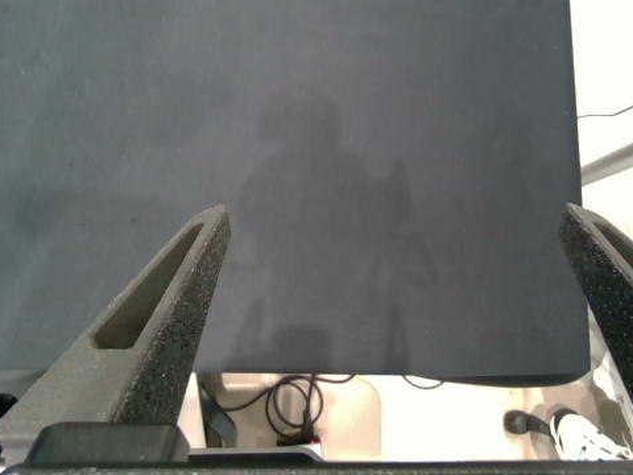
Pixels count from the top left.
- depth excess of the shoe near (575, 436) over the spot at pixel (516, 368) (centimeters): 63.4
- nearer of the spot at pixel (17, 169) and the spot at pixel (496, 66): spot at pixel (17, 169)
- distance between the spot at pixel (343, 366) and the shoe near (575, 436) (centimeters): 95.7
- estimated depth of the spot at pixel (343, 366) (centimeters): 31.6
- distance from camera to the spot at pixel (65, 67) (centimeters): 33.0
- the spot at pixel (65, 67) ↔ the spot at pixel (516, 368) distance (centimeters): 41.2
